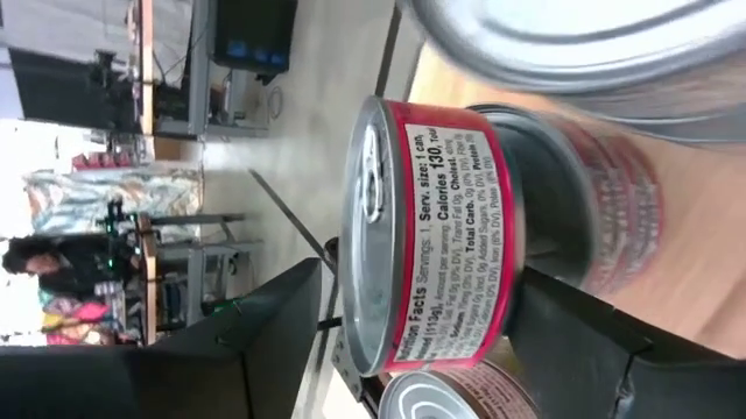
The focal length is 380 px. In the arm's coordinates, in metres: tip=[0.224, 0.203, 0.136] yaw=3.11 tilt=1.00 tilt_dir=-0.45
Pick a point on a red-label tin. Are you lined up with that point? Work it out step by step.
Red-label tin: pixel (437, 238)
Going straight down, the gripper lands at: (411, 278)
Offset right in the image ≈ 0.020 m
Offset up in the image ≈ 0.014 m
Image right, in the arm's axes = (cos(yaw), sin(yaw)) = (cos(3.11), sin(3.11)) = (-1.000, 0.032)
Image up, in the arm's axes = (-sin(yaw), cos(yaw)) = (-0.032, -1.000)
Move = offset right × image right + offset up × image up = 0.020 × (-1.000, 0.032) + 0.014 × (-0.032, -1.000) = (-0.020, -0.013) m
Target = tip + move = (0.224, 0.203) + (-0.020, -0.013) = (0.204, 0.190) m
Length of the move = √((-0.020)² + (-0.013)²) = 0.024 m
Lined up (within 0.02 m)? 0.024 ≥ 0.02, so no
